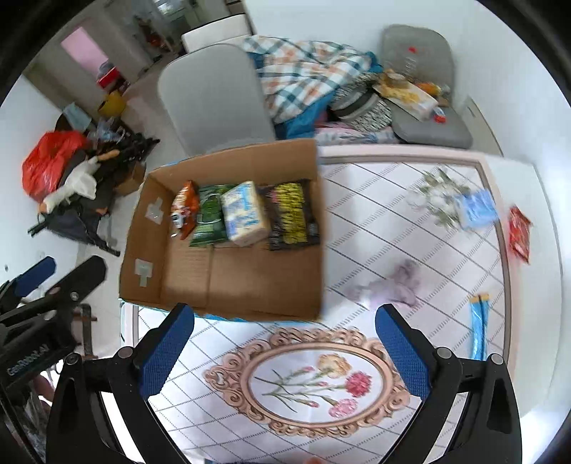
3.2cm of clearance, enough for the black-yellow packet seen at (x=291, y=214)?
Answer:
Nope.
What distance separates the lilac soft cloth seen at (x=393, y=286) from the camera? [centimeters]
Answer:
That's 30.7cm.
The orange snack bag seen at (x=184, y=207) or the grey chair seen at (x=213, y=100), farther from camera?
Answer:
The more distant is the grey chair.
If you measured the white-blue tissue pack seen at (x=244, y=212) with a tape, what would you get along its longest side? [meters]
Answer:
It measures roughly 0.100m.
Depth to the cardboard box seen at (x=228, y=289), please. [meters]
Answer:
It's about 0.352m away.
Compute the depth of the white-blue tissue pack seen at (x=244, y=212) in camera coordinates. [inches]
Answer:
Estimated at 13.1in.
